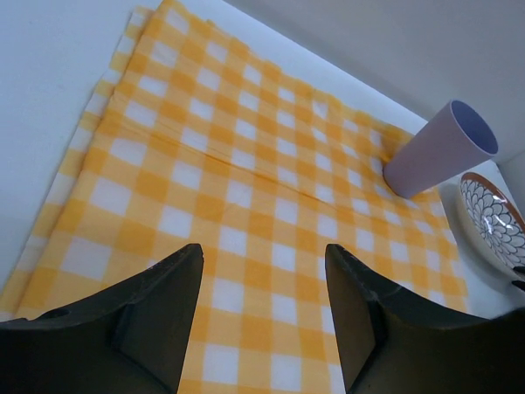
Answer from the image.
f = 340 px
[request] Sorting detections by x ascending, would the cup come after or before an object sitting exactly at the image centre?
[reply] After
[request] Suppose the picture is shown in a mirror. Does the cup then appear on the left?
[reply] Yes
